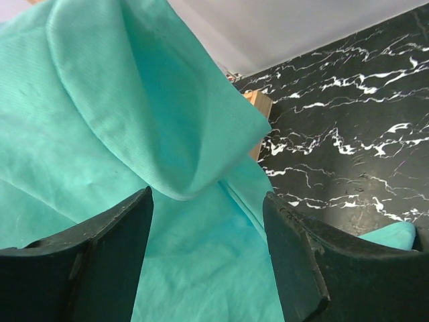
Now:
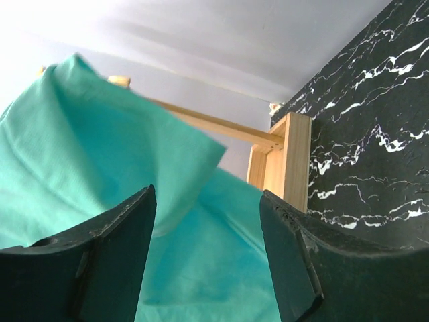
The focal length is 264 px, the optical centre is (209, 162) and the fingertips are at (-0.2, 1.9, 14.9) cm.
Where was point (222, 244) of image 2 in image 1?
[218, 209]
